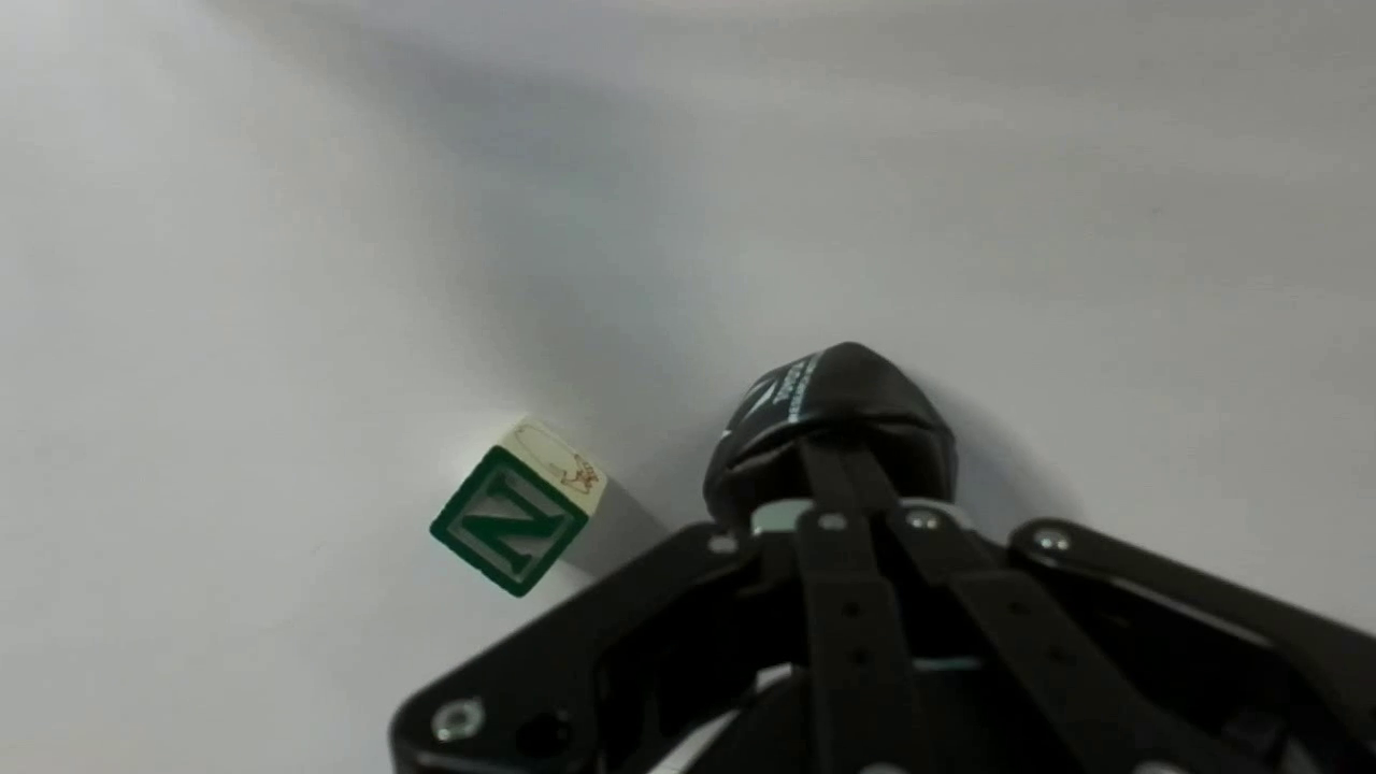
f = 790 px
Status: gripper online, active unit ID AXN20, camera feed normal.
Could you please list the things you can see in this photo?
Letter block, black rounded object, black gripper, pale surface
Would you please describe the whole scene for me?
A black robotic gripper reaches in from the bottom of the view, with its fingers at a rounded black object that has white printing on it. To the left, a toy block with a green letter N rests on a plain, pale surface. Soft shadows fall across the otherwise empty background.
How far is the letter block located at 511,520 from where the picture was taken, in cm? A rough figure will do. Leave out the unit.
19
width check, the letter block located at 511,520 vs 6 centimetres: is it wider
no
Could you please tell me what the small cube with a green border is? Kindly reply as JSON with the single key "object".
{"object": "letter block"}
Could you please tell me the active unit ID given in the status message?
The active unit ID is AXN20.
